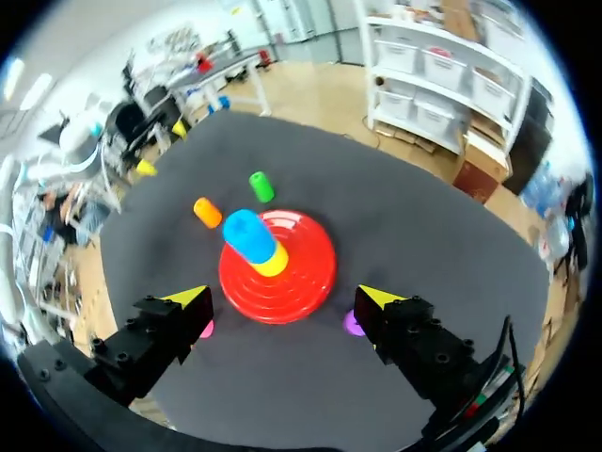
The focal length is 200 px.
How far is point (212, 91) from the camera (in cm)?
145.5
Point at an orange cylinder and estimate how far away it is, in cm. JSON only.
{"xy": [205, 211], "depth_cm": 32.3}
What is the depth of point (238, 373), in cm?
21.3
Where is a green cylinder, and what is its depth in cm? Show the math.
Pixel: (261, 187)
Edges: (255, 173), (269, 201)
Apparent span = √((269 − 255)² + (201 − 173)²) = 31 px
True span ≈ 5.6 cm
Distance = focal length × true span / apparent span = 200 × 5.6 / 31 = 36.1 cm
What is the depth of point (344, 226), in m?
0.30
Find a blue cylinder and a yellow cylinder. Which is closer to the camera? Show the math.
Blue cylinder: at (247, 234), depth ≈ 18.1 cm
Yellow cylinder: at (275, 266), depth ≈ 24.1 cm
Comparison: 18.1 < 24.1
Closer: blue cylinder
